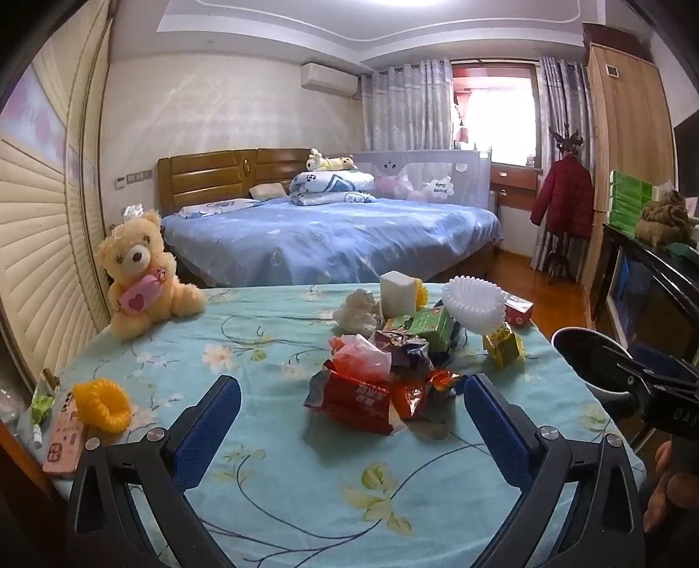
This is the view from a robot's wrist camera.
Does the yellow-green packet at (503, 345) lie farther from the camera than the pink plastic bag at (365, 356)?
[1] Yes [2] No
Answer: [1]
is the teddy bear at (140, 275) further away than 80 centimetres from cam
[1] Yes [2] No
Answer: [2]
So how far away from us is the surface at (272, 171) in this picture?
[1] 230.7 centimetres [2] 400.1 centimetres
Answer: [1]
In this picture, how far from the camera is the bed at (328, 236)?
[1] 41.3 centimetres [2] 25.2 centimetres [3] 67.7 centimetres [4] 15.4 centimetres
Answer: [3]
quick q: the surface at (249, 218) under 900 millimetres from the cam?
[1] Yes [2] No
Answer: [2]
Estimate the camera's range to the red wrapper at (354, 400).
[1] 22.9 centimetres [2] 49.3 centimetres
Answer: [1]
